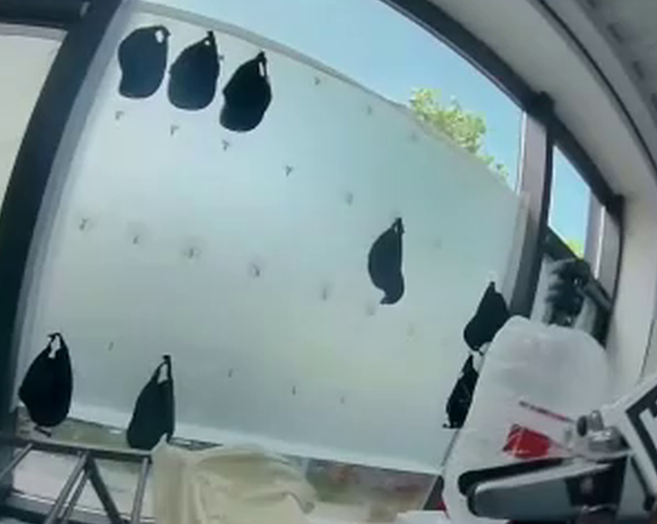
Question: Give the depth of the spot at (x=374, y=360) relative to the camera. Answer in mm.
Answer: Approx. 1126mm

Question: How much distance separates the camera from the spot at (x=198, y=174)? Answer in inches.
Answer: Approx. 35.7in

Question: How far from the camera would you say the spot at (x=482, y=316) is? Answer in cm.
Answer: Approx. 135.7cm

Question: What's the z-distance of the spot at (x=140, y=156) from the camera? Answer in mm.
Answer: Approx. 837mm

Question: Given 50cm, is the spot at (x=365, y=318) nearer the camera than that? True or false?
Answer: False

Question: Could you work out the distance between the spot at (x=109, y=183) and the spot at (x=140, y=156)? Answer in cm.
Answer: Approx. 11.1cm

